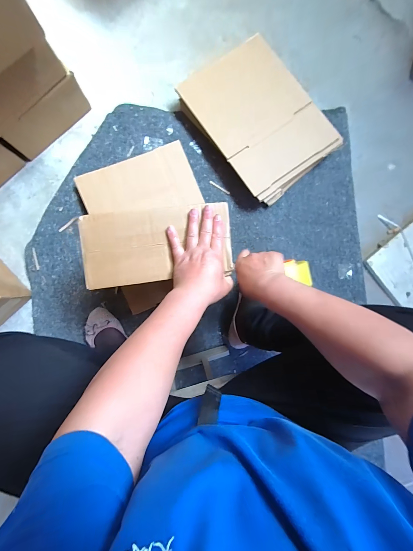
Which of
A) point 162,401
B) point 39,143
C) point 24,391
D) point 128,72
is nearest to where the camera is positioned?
point 162,401

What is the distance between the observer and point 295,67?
31.11 inches

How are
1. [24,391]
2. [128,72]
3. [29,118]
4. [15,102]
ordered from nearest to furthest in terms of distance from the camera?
[24,391] < [15,102] < [29,118] < [128,72]

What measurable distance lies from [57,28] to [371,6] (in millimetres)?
975

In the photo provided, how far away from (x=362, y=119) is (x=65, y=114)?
0.88 meters

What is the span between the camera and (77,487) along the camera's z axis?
0.631ft

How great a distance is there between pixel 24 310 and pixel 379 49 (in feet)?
4.35

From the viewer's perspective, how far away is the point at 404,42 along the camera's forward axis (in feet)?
2.60

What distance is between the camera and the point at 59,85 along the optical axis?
598mm

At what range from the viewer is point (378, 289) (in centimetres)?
72.6

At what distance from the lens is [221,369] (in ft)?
2.24

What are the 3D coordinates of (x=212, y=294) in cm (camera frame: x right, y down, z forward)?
(0.9, 3.0, 38.3)

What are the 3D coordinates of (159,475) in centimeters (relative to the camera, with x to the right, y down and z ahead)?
(-4.3, 18.3, 22.5)

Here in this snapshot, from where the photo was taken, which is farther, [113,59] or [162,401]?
[113,59]

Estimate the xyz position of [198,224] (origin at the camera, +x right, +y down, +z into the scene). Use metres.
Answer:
(-0.013, -0.088, 0.428)

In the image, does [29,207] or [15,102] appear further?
[29,207]

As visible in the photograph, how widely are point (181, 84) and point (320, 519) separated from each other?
35.00 inches

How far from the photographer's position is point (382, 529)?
162 mm

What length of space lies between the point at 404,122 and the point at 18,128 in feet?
3.52

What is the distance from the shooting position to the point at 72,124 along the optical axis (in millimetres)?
700

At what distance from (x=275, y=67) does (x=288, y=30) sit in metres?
0.22

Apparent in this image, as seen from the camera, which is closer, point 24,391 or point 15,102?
point 24,391

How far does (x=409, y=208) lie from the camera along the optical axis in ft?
2.51
